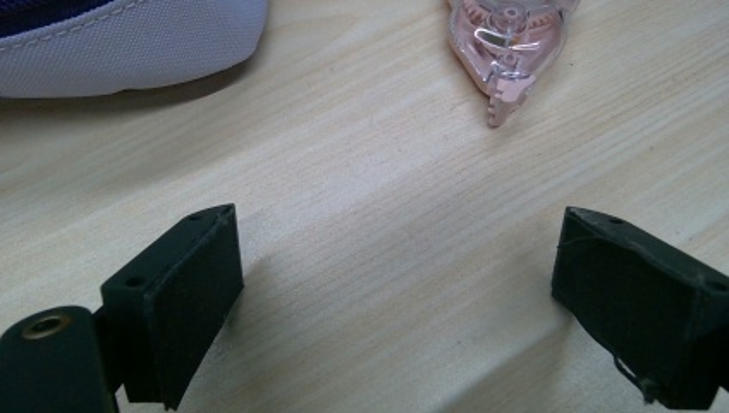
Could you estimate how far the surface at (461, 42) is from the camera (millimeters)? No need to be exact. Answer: approximately 136 mm
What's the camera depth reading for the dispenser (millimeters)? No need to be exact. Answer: approximately 134 mm
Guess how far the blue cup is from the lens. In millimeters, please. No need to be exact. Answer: blue cup not found
